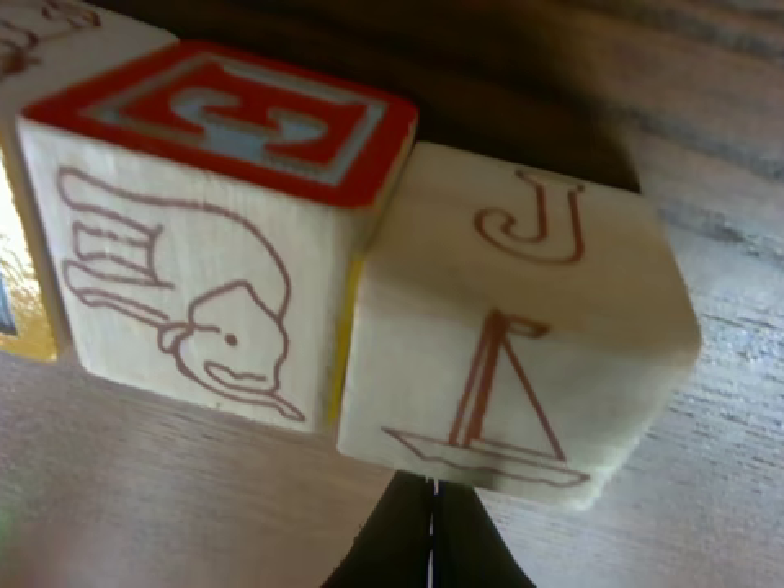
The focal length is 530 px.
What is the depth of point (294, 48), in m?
0.065
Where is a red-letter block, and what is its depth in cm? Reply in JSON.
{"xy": [216, 155], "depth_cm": 4.4}
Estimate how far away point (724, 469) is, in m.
0.096
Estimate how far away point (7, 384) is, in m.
0.117
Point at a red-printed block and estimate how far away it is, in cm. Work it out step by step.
Location: (209, 106)
Edge pixels: (101, 76), (396, 159)
Size in the image = √((396 − 101)² + (159 − 76)²) = 306 px
Actual size ≈ 3.0 cm
Depth = focal length × actual size / size in the image = 530 × 3.0 / 306 = 5.2 cm
